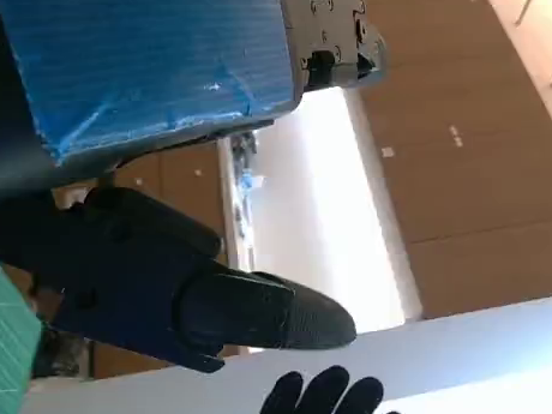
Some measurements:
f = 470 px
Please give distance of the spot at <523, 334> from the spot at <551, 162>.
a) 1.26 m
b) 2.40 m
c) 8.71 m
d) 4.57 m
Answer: a)
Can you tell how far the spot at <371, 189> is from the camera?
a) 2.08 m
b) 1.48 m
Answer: a)
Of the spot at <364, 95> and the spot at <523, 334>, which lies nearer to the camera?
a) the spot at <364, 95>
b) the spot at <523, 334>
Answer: b)
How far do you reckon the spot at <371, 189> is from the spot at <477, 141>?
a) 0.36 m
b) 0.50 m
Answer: b)
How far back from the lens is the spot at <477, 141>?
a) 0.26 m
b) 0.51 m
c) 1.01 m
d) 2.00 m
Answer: d)
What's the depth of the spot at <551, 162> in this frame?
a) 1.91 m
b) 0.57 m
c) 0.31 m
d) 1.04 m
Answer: a)
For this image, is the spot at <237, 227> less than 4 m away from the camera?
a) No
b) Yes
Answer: b)
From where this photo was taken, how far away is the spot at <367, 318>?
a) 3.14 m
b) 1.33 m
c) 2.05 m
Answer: c)
